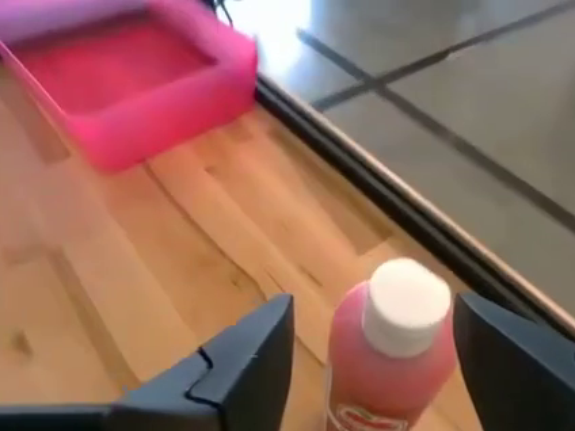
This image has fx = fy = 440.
Operator: In a 1x2 grid whose cells are indexed by decreasing x, which cell contains the pink bottle located at x=391, y=336, column 1 or column 0?
Robot: column 0
Operator: If this photo were flipped left-to-right, on which side would the pink bottle located at x=391, y=336 appear, left or right?
Robot: left
Operator: If the white cap located at x=408, y=293 were dragged vertically to the bottom of the photo, would the bottom-left quarter contain it?
Robot: no
Operator: Seen through the back of a slide of this image, which side holds the white cap located at x=408, y=293, right or left?
Robot: left
